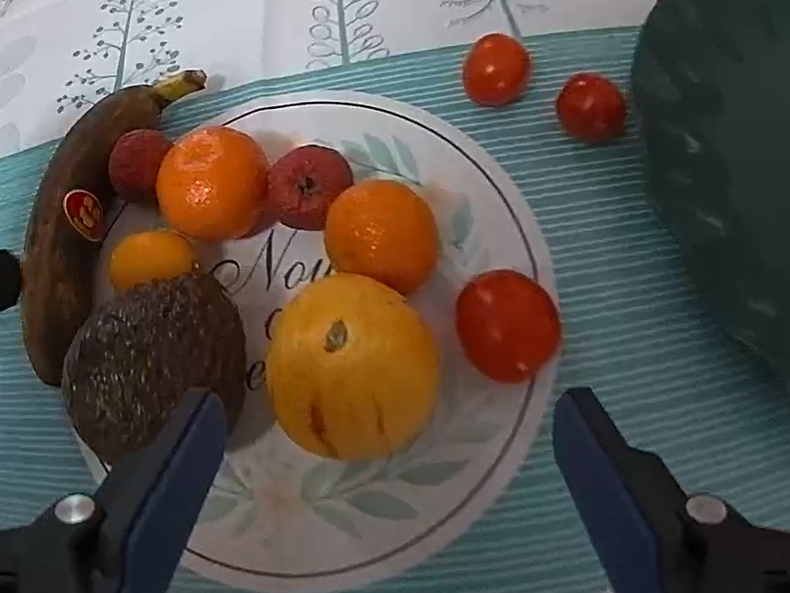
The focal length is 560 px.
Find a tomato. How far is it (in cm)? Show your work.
Pixel: (508, 324)
Endpoints: (465, 284), (546, 365)
Size in the image = √((546 - 465)² + (365 - 284)²) = 115 px
Real size ≈ 3.6 cm
Depth = focal length · real size / size in the image = 560 · 3.6 / 115 = 17.5 cm
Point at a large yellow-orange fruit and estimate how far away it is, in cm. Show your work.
Pixel: (352, 367)
Endpoints: (352, 273), (352, 462)
Size in the image = 462 - 273 = 189 px
Real size ≈ 5.4 cm
Depth = focal length · real size / size in the image = 560 · 5.4 / 189 = 16.0 cm
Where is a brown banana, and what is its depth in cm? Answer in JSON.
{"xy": [66, 220], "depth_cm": 20.7}
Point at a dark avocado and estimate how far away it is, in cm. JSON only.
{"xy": [153, 364], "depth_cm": 15.3}
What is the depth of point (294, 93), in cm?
24.8
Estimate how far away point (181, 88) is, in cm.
24.2
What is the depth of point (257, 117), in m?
0.245
